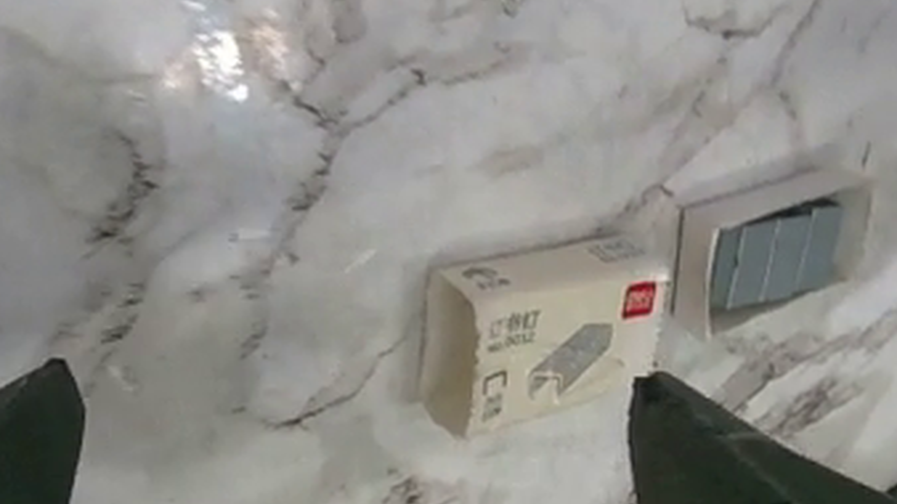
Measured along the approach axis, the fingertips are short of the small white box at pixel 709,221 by 82 mm.
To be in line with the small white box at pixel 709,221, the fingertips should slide 80 mm right.
